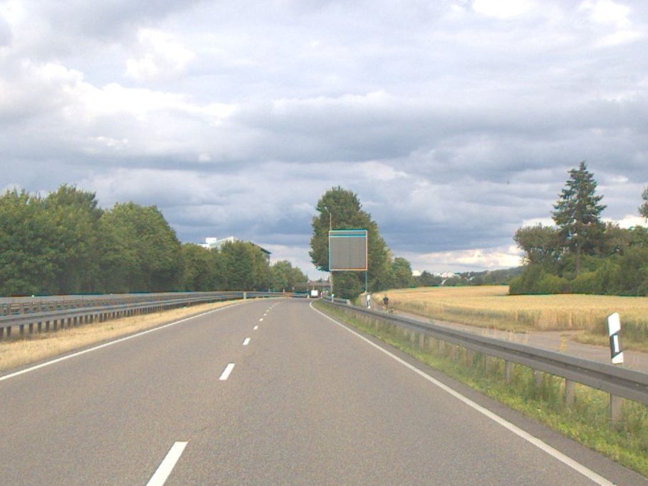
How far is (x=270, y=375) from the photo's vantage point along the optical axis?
20371mm

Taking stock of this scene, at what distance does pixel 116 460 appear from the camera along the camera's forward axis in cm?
1015

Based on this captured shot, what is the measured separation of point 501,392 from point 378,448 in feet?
21.9

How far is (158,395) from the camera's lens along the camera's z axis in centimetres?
1630

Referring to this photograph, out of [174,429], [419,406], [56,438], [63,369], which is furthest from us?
[63,369]

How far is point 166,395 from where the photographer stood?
16337 mm

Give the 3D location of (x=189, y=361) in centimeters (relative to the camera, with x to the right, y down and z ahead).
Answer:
(-285, 239, 2404)

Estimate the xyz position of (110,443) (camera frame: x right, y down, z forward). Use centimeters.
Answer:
(-211, 189, 1119)

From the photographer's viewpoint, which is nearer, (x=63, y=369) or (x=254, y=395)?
(x=254, y=395)

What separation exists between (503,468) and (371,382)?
365 inches

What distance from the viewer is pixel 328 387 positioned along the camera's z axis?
18.0 meters

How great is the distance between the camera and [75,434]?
12033mm

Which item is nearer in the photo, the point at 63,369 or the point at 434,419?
the point at 434,419

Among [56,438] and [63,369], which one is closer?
[56,438]

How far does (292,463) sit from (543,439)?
3238mm

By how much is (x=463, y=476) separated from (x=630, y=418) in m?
3.92

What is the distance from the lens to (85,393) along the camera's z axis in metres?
16.5

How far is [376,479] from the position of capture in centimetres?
929

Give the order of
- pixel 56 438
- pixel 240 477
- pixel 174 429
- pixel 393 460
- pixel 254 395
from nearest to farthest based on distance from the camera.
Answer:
pixel 240 477
pixel 393 460
pixel 56 438
pixel 174 429
pixel 254 395

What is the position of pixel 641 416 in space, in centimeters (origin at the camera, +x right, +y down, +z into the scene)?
(353, 184, 1269)

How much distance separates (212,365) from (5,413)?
925cm

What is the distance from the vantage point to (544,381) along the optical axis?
16.9 m

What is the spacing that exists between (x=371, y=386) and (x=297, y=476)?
9163mm
